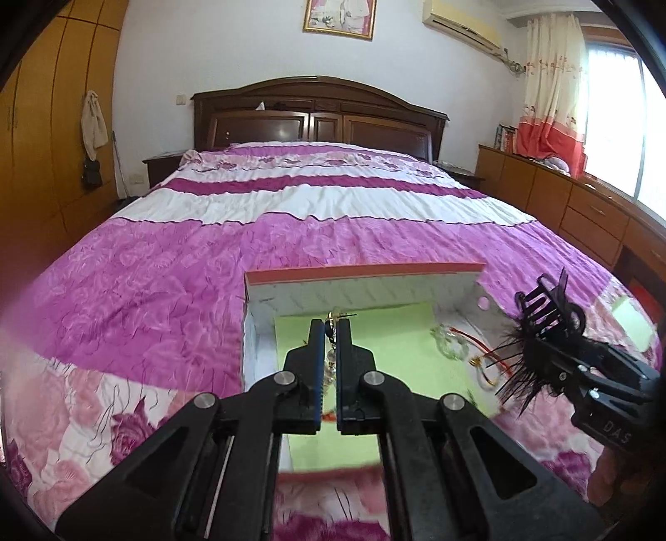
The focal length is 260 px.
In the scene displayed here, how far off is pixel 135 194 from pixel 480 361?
2.57 m

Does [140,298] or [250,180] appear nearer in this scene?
[140,298]

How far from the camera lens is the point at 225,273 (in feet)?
1.11

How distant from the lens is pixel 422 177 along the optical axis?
123.4cm

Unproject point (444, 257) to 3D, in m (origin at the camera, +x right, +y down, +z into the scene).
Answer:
(0.213, -0.016, 0.437)

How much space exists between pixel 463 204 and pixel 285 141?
134.7cm

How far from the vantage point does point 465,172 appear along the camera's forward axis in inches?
72.98

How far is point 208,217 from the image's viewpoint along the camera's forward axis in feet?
1.79

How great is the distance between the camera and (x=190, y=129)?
5.242ft

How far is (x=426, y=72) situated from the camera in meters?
1.57

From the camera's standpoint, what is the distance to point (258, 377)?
220mm

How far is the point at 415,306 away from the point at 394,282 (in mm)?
57

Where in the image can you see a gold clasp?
(330,366)

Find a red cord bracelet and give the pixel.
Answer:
[473, 338]

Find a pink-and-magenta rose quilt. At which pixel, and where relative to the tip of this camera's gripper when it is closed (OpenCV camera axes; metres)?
(158, 291), offset (-0.225, 0.000, 0.152)

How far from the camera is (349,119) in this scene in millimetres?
1677

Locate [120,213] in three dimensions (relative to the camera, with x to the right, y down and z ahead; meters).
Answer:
(-0.567, -0.142, 0.511)

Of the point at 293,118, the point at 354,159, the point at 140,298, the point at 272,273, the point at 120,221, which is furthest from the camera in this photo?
the point at 293,118

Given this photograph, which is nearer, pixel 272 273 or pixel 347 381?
pixel 347 381

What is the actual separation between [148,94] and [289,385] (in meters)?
2.41

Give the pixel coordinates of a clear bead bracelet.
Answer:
(452,346)
